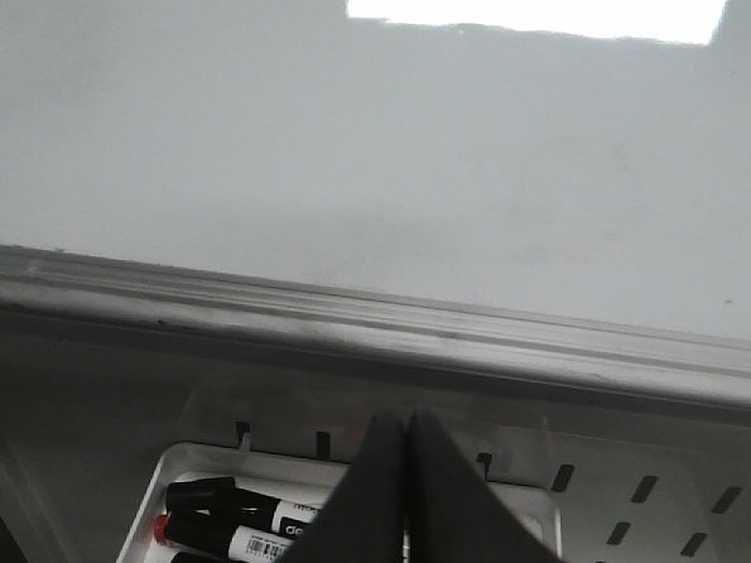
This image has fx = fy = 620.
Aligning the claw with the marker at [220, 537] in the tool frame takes 8 centimeters left and 13 centimeters down.
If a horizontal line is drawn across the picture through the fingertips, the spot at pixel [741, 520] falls below it.
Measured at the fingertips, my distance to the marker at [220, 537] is 20 centimeters.
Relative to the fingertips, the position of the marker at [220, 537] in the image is lower.
